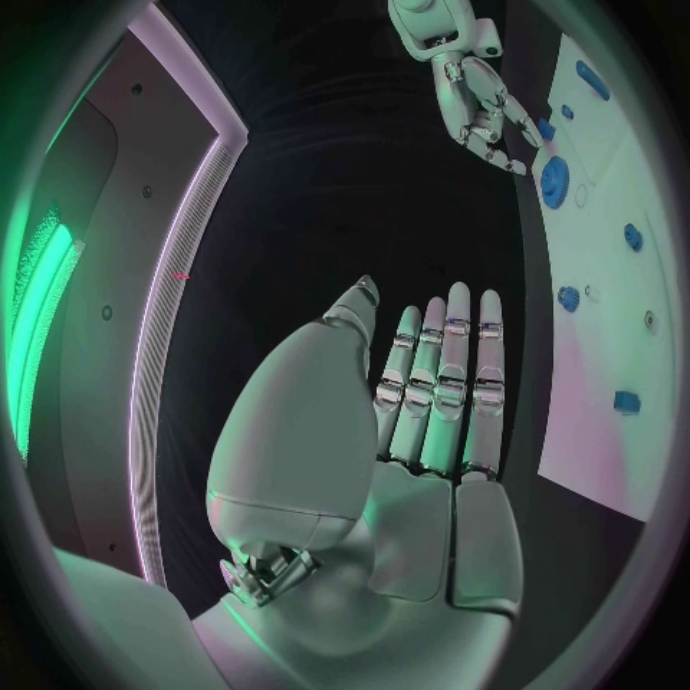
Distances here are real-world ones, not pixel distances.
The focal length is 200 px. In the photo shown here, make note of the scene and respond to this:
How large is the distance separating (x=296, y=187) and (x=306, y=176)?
0.07 metres

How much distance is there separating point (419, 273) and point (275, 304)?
1.667 feet

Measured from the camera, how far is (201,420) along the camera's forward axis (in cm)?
75.0

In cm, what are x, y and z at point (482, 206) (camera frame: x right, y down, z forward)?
(45.0, -37.4, 50.7)

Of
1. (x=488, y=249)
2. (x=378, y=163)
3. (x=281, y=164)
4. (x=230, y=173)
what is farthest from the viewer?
(x=230, y=173)

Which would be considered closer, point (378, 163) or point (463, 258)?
point (463, 258)

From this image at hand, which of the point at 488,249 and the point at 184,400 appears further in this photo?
the point at 184,400

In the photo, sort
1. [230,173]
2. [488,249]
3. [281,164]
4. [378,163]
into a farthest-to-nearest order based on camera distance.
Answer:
[230,173], [281,164], [378,163], [488,249]

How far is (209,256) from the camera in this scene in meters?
0.93

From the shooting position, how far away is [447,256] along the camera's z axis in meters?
0.52

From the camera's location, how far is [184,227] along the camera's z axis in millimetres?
903

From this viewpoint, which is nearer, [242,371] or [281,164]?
[242,371]

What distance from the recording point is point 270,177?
866mm

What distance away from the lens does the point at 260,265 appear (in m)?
0.76

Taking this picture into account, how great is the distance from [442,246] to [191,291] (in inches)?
50.37

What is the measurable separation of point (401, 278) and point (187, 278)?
1277mm

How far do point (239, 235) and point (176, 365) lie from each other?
2.327 feet

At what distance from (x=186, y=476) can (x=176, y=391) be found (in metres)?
0.39

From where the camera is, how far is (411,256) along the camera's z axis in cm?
56.2

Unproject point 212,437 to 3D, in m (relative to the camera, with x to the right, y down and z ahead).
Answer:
(-0.608, 0.331, 0.715)

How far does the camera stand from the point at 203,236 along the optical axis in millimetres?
1004

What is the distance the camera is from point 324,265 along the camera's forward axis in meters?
0.66

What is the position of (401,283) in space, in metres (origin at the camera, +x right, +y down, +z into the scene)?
(0.158, -0.145, 0.558)
